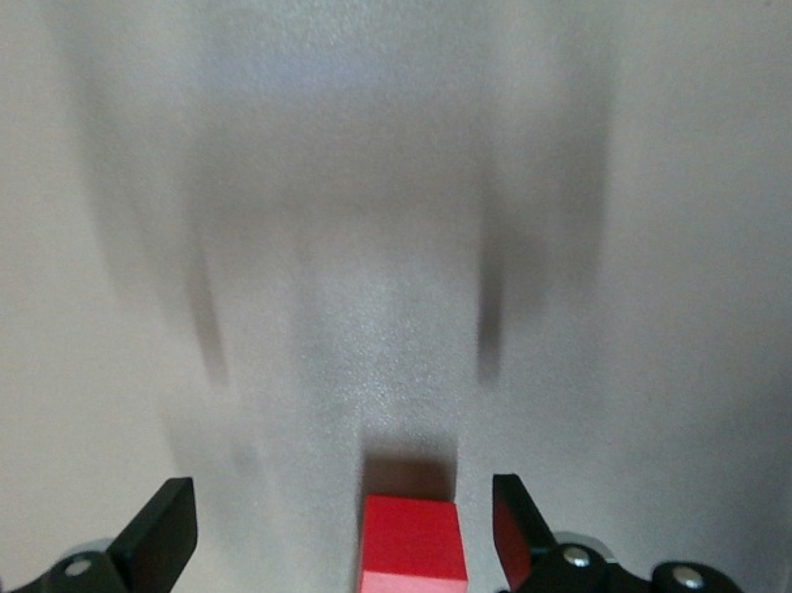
required lateral move for the red cube	right
vertical error from the tool axis to the red cube, wrist view	down: 29 mm
